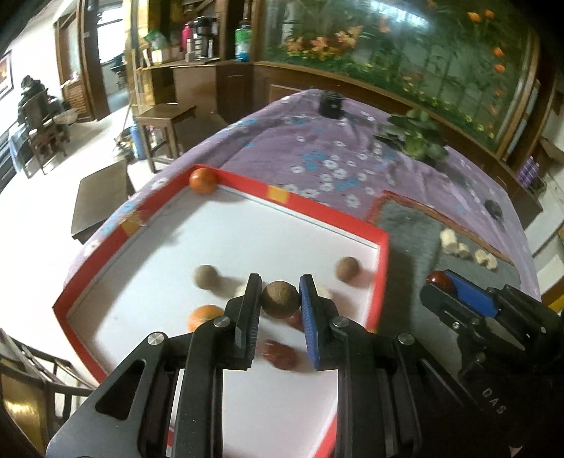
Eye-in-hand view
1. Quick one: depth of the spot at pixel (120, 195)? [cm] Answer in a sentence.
The range from the camera to the spot at pixel (120, 195) is 61.8 centimeters.
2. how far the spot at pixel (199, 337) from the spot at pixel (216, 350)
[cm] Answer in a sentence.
Taking depth into account, the spot at pixel (199, 337) and the spot at pixel (216, 350) are 0.9 centimeters apart.
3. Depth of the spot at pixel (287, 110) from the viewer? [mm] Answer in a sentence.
From the viewpoint of this photo, the spot at pixel (287, 110) is 474 millimeters away.
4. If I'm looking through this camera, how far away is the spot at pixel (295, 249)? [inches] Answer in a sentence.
Seen from the camera, the spot at pixel (295, 249) lies at a depth of 8.9 inches.
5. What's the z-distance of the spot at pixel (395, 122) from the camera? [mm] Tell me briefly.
The depth of the spot at pixel (395, 122) is 394 millimeters.
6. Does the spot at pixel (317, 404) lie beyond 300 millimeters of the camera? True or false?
False
